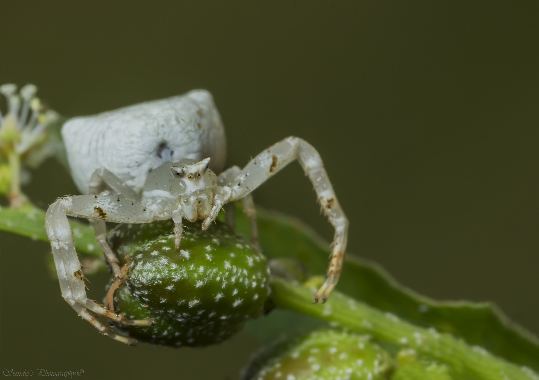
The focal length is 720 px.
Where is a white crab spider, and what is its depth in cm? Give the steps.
Pixel: (166, 185)
Endpoints: (50, 206), (322, 163)
Size in pixels = sqrt((322 - 50)**2 + (206 - 163)**2) = 275 px
True size ~ 1.2 cm
Distance from the camera = focal length * true size / size in pixels = 720 * 1.2 / 275 = 3.1 cm
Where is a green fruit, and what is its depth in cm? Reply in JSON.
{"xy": [188, 283], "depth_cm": 2.9}
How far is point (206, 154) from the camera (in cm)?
3.3
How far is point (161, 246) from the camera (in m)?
0.03
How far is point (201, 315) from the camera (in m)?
0.03
